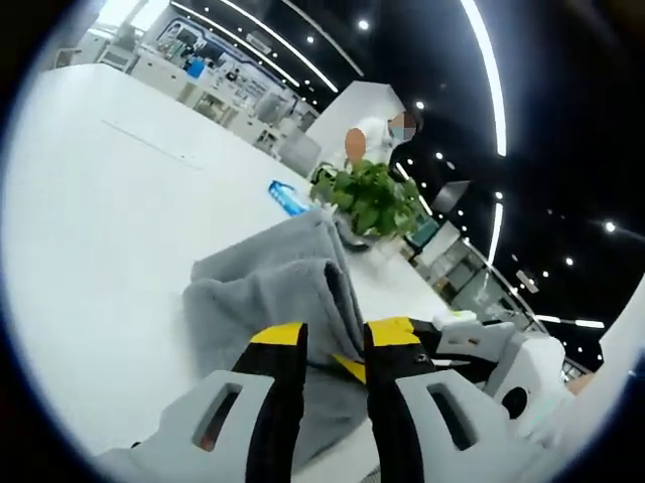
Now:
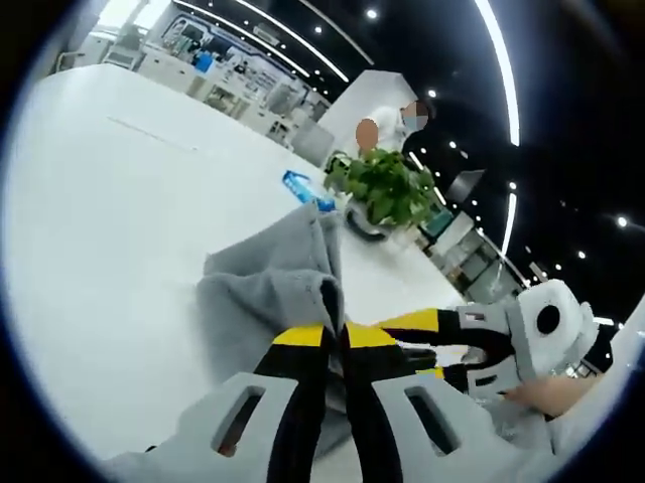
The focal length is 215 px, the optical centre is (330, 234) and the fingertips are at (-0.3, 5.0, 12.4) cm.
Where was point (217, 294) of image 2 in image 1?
[203, 300]
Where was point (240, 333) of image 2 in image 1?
[225, 337]
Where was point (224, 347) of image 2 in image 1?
[210, 352]
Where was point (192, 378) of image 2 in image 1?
[177, 381]
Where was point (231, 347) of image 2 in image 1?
[216, 351]
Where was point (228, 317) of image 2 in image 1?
[213, 322]
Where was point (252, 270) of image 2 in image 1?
[238, 275]
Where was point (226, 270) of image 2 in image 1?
[212, 276]
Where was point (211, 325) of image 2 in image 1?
[197, 331]
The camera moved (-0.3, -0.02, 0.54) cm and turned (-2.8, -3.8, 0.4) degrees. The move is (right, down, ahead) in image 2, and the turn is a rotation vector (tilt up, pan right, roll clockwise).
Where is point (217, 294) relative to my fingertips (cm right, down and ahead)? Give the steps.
Match in image 1: (203, 300)
Lens distortion: too large to triangulate
Estimated depth ≈ 14.9 cm
Right of the camera ≈ -9.0 cm
Down from the camera ≈ 4.8 cm
From the fingertips = (right, down, depth) − fingertips = (-9.0, 4.8, 14.9) − (-0.3, 5.0, 12.4) = (-8.7, -0.2, 2.5) cm
Between the fingers? no
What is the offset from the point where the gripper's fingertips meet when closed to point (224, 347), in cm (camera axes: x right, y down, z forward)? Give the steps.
Match in image 1: (210, 352)
Lens distortion: too large to triangulate
Estimated depth ≈ 13.5 cm
Right of the camera ≈ -8.3 cm
Down from the camera ≈ 8.9 cm
From the fingertips = (right, down, depth) − fingertips = (-8.3, 8.9, 13.5) − (-0.3, 5.0, 12.4) = (-8.0, 3.9, 1.1) cm
Between the fingers? no
